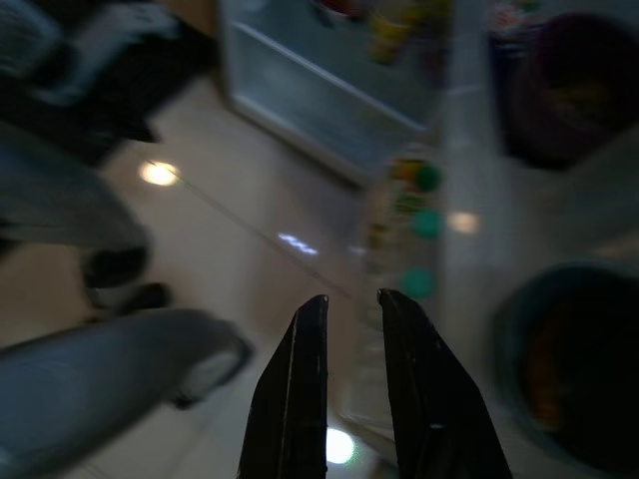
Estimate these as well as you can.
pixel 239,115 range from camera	1077 mm
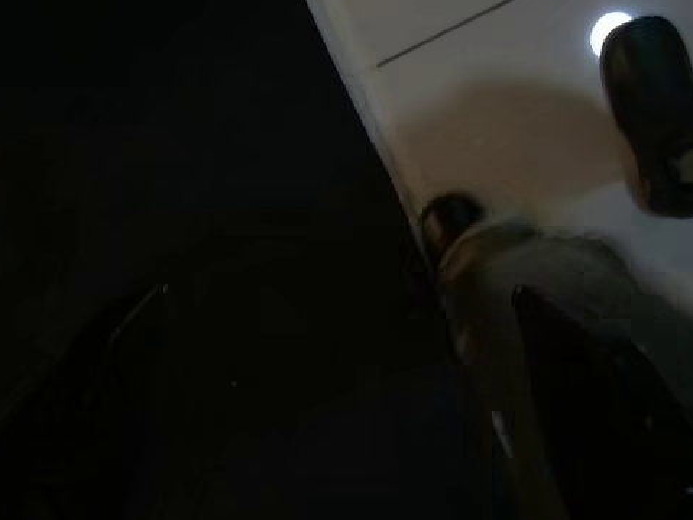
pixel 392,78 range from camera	551 mm
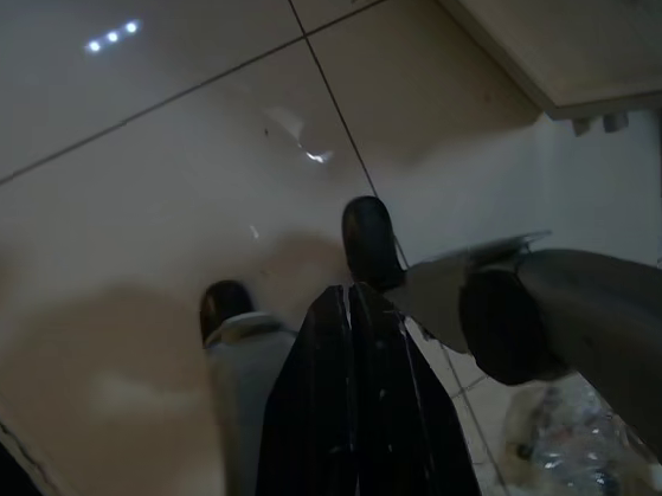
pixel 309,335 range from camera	86 mm
